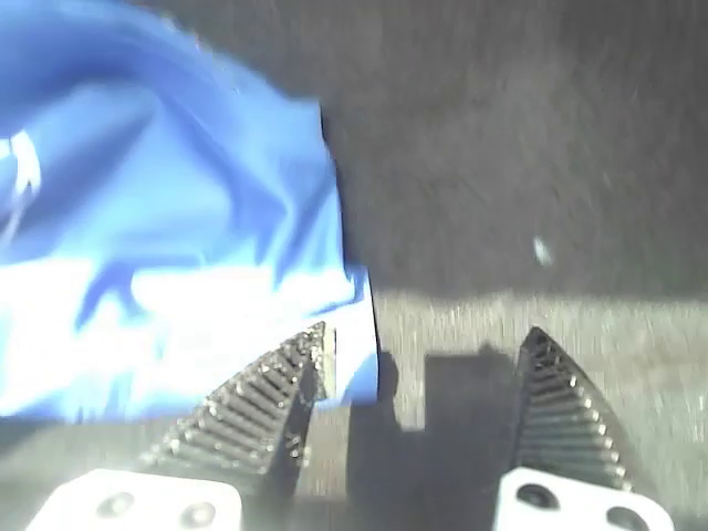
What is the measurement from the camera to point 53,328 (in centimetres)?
19.6

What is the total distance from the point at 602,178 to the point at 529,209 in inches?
1.15

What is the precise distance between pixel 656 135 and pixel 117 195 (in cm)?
20.2

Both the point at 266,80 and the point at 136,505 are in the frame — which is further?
the point at 266,80

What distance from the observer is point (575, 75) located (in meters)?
0.187

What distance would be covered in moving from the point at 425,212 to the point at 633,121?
0.275ft

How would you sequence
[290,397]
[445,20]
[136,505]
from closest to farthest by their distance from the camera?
[136,505] → [290,397] → [445,20]

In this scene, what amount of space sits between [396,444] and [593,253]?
115 millimetres

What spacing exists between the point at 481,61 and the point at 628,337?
12.6 cm

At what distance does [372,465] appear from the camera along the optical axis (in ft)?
0.737

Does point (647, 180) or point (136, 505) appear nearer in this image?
point (136, 505)

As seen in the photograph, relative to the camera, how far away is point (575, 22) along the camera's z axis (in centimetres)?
18.3

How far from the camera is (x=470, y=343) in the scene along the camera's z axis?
8.26 inches

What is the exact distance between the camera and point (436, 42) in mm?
187

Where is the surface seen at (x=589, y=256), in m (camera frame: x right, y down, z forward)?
(0.095, -0.001, 0.201)

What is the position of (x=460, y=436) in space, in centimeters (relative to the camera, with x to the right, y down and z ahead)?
(4.9, 7.7, 21.9)

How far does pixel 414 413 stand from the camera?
0.714 ft

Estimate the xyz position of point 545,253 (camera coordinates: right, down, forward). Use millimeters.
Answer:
(79, -2, 201)

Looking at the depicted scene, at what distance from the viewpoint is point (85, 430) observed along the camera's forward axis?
0.227 m

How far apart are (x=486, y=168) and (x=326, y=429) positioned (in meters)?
0.129

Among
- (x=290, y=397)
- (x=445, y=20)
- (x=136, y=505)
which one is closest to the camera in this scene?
(x=136, y=505)

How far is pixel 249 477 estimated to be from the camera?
8.5 cm
